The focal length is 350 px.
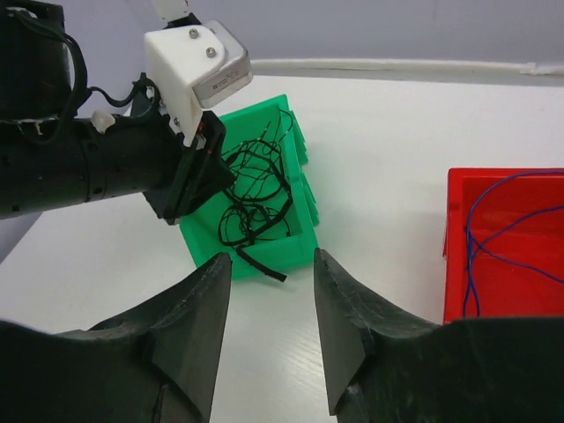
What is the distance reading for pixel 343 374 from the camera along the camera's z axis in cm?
7.0

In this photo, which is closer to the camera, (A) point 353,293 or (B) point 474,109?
(A) point 353,293

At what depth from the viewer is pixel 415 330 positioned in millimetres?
65

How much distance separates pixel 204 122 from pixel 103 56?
0.499 metres

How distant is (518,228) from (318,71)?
0.361 metres

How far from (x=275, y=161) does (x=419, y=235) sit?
0.182 metres

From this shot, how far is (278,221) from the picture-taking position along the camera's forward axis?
0.371 m

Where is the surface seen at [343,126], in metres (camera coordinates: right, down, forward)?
(0.073, -0.107, 0.426)

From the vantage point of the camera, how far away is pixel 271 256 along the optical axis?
1.027 feet

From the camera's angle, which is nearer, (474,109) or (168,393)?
(168,393)

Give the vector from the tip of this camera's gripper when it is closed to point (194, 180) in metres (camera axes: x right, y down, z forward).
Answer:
(-0.064, -0.045, 0.119)

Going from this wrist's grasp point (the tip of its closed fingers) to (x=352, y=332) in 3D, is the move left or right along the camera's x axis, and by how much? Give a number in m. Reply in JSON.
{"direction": "right", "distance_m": 0.018}

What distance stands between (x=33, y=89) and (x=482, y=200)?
0.965ft

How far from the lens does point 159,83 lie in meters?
0.228

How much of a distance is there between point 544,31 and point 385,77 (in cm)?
17.2

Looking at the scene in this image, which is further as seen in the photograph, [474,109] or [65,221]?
[65,221]

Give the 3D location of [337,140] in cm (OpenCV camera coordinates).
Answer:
(6.5, -8.8, 41.6)

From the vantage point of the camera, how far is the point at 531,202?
0.252 metres

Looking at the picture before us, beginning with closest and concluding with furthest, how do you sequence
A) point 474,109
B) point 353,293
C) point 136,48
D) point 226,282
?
point 353,293 → point 226,282 → point 474,109 → point 136,48

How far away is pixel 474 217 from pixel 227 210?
245 millimetres

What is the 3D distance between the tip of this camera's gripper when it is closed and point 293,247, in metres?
0.159

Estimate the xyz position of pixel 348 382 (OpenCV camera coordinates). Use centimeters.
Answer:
(1.2, 3.2, 6.5)

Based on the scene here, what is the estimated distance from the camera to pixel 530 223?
10.67 inches

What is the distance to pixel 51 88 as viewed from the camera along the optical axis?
18.3cm

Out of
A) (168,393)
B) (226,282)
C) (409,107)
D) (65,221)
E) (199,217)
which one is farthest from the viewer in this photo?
(65,221)

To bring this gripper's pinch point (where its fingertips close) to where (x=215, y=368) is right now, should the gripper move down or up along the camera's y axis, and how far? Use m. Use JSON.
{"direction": "down", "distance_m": 0.029}

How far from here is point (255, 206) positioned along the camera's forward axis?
386 millimetres
